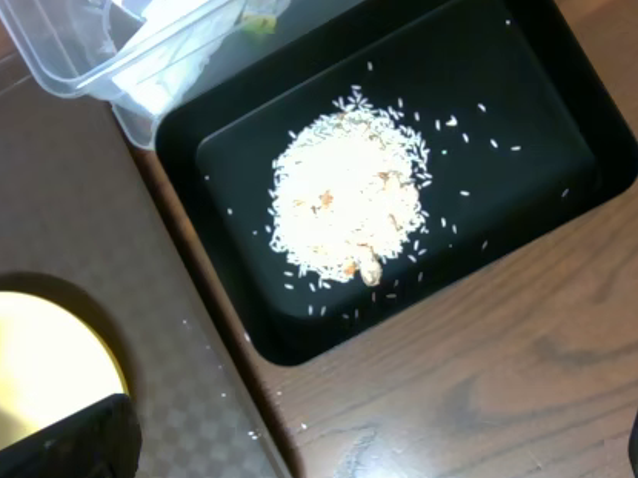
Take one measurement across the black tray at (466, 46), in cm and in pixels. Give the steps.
Actual size ≈ 27.8 cm
Edge pixels: (207, 249), (580, 50)
Size in the image = √((580 − 207)² + (249 − 50)²) = 423 px
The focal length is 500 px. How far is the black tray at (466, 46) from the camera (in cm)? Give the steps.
Distance from the camera = focal length × actual size / size in the image = 500 × 27.8 / 423 = 32.9 cm
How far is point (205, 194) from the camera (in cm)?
35.7
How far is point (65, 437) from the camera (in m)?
0.08
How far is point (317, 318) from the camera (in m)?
0.35
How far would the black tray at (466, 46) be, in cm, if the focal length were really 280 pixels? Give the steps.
Distance from the camera = focal length × actual size / size in the image = 280 × 27.8 / 423 = 18.4 cm
